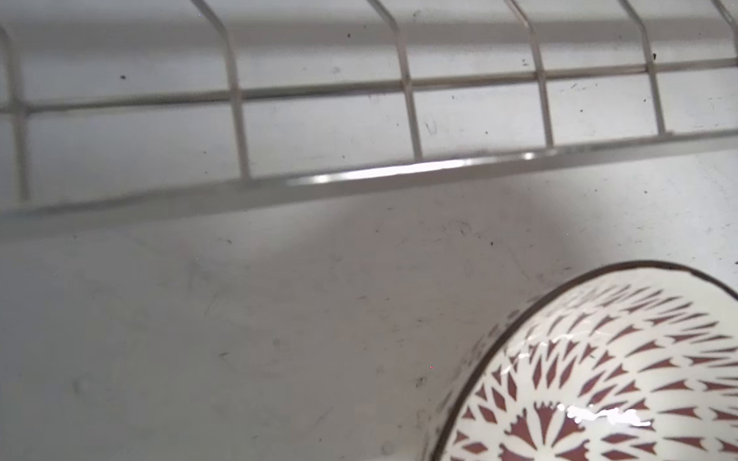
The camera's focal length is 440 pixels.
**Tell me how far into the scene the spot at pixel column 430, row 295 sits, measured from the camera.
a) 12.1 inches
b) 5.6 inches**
b

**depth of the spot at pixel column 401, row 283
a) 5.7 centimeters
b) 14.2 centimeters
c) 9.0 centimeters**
b

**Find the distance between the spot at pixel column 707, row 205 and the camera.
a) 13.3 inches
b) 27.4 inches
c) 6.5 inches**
c

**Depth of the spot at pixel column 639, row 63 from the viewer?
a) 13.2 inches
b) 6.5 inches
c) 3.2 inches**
b

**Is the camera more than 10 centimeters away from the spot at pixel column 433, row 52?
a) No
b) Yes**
b

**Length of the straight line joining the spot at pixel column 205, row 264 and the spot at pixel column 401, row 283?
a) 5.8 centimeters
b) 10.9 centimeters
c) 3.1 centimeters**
a

